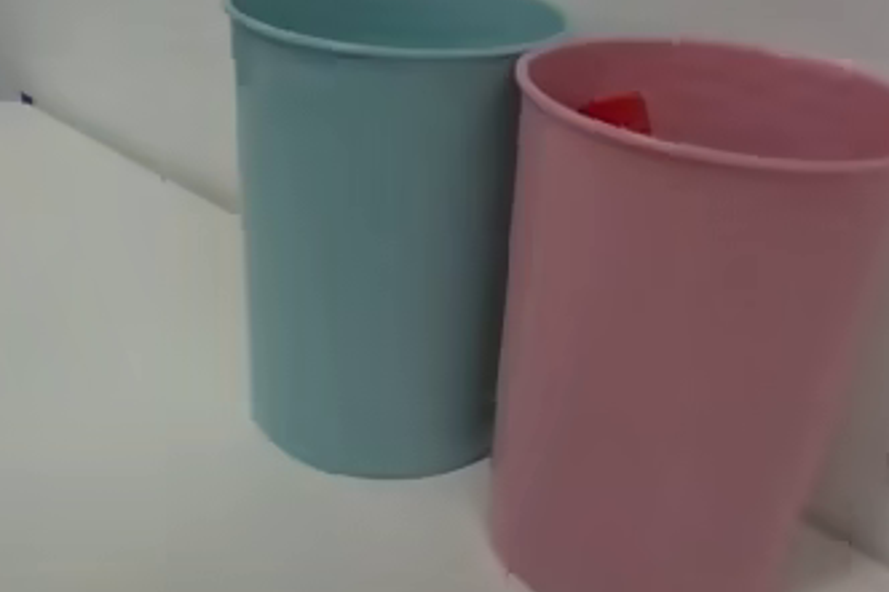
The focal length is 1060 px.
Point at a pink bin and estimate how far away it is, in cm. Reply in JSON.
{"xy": [673, 357], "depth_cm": 39.7}
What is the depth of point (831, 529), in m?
0.54
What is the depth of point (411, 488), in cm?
54.3
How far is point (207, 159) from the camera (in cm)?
82.4
